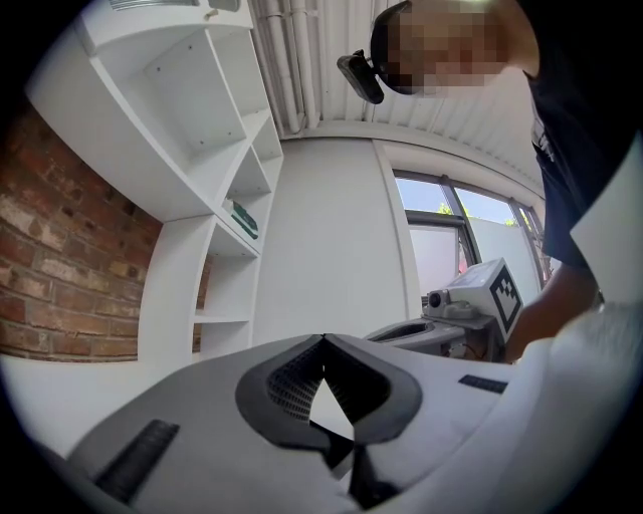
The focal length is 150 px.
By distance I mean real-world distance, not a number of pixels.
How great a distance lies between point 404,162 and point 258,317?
89.41 inches

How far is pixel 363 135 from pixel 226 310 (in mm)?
2032

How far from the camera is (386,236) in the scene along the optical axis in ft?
3.329

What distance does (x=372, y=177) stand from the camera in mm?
1250

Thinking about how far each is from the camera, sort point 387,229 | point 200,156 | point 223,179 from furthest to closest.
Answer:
point 387,229 > point 200,156 > point 223,179

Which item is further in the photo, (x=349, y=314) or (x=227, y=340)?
(x=349, y=314)

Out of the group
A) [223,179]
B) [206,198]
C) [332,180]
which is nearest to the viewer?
[206,198]

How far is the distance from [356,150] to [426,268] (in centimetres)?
145.8

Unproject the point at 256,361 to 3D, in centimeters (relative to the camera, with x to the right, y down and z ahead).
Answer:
(-3.3, 5.3, 6.3)

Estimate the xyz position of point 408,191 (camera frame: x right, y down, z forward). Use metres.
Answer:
(1.056, -0.802, 1.650)

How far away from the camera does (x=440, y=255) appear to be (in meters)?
1.415

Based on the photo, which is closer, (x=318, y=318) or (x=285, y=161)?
(x=318, y=318)

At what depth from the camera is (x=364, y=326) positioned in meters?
0.803

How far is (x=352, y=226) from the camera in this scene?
1049 mm

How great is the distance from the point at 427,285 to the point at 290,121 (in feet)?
6.749

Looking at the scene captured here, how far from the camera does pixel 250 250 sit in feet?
1.769

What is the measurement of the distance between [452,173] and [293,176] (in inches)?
87.11

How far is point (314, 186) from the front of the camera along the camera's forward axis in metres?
1.212

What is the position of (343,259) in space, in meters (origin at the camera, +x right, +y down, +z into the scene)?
(0.128, 0.023, 0.957)

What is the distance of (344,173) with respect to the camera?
1.272 m

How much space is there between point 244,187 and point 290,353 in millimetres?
817

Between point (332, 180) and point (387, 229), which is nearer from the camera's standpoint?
point (387, 229)

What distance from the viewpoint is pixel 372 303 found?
84.9 centimetres
